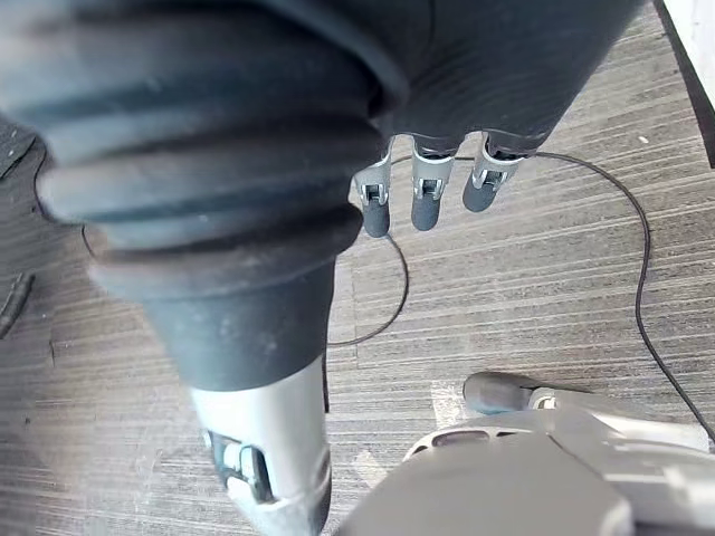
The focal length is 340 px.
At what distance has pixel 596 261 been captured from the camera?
565mm

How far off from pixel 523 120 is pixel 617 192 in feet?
2.028

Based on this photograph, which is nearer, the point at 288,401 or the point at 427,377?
the point at 288,401

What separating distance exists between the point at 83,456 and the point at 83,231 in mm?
654

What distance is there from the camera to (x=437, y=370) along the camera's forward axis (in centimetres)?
63.0

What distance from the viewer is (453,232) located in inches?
25.91

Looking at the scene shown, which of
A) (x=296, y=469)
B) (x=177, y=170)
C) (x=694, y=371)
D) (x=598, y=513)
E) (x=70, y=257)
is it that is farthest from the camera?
(x=70, y=257)

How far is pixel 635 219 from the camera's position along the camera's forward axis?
1.819ft

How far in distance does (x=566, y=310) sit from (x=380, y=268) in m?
0.336

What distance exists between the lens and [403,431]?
63.5 centimetres

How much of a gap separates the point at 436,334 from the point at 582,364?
0.232 metres

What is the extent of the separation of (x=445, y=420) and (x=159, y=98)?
65.8 centimetres

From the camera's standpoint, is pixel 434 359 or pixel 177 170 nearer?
pixel 177 170

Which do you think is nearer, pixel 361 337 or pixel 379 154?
pixel 379 154

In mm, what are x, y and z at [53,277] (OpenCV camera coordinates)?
(-946, -16, 1077)

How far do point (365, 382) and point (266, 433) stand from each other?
62.2 centimetres

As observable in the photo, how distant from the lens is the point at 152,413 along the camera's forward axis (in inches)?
32.87

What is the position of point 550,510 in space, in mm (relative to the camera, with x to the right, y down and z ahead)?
(44, 50, 75)

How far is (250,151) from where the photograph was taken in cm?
5.2

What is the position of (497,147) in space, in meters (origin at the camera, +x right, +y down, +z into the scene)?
(0.057, -0.053, 0.134)

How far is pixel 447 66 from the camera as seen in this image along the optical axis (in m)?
0.078

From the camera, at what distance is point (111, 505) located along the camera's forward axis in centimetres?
82.7

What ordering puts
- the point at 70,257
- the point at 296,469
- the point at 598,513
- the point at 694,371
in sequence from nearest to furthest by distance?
the point at 296,469 < the point at 598,513 < the point at 694,371 < the point at 70,257
